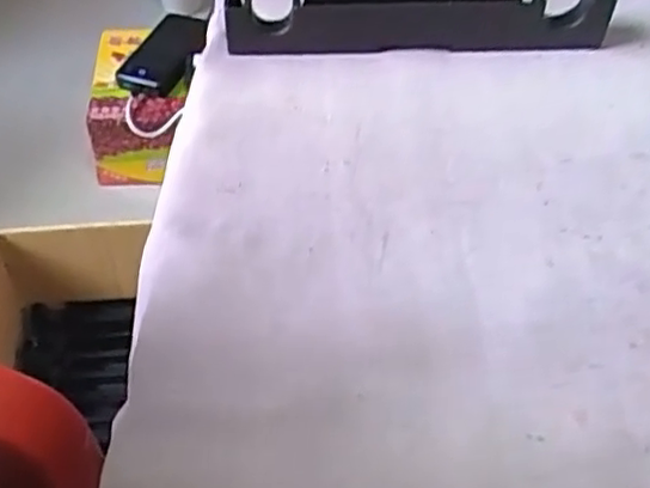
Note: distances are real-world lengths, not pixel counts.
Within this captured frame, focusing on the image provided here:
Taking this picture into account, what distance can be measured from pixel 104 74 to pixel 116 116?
0.105m

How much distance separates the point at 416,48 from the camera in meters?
0.432

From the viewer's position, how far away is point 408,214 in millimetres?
353

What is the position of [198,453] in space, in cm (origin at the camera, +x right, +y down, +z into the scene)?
(-4.4, 7.3, 27.1)

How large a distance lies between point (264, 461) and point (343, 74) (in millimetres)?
228

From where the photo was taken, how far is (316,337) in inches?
11.91

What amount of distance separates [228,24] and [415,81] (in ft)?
0.336

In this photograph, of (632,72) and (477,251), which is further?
(632,72)

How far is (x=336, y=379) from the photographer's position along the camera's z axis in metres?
0.289

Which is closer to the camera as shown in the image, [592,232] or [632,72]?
[592,232]

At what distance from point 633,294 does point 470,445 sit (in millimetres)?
99

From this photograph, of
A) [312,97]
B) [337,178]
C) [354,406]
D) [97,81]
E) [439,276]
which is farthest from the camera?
[97,81]

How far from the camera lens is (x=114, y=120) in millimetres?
1032

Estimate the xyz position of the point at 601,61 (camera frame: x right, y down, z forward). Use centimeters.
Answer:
(14.5, -9.6, 43.1)

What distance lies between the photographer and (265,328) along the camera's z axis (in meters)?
0.301

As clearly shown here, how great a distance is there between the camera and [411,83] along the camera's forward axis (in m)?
0.423

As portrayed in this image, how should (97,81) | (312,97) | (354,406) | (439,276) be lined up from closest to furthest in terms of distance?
(354,406) → (439,276) → (312,97) → (97,81)

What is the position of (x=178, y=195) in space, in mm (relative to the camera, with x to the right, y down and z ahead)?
(-65, -21, 346)

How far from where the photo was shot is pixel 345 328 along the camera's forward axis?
12.10 inches

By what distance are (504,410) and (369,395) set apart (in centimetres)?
4.8

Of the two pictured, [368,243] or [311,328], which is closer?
[311,328]

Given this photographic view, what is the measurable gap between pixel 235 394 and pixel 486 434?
89 mm

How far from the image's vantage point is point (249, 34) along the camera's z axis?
1.370 ft
